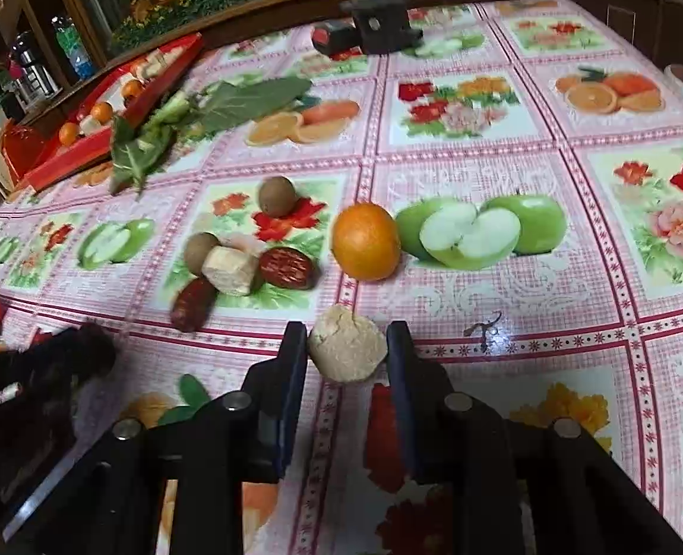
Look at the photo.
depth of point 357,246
~14.3 centimetres
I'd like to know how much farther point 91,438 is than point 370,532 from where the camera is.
~3.8 centimetres
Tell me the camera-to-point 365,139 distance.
~22.8 centimetres
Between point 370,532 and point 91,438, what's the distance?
~13.9 centimetres
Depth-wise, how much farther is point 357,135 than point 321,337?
~11.2 centimetres
